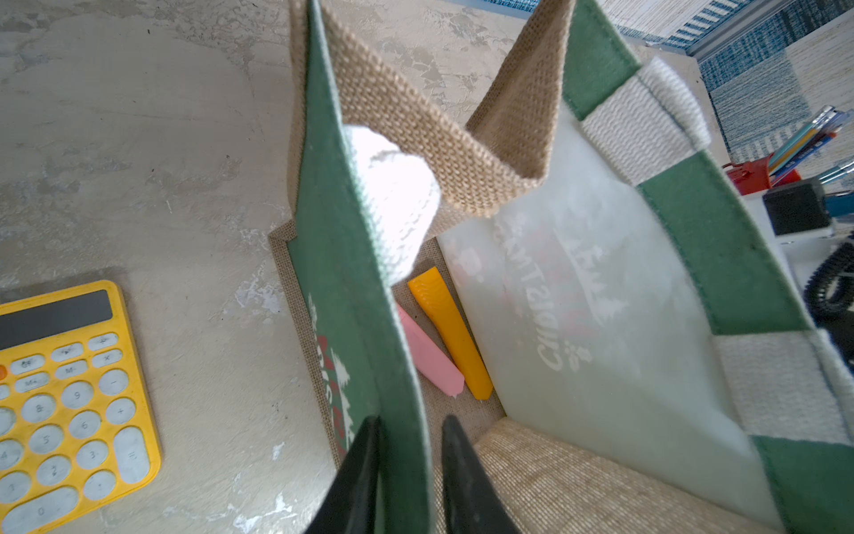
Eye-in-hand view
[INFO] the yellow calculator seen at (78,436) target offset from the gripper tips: left 22.2 cm, down 10.1 cm and forward 6.5 cm
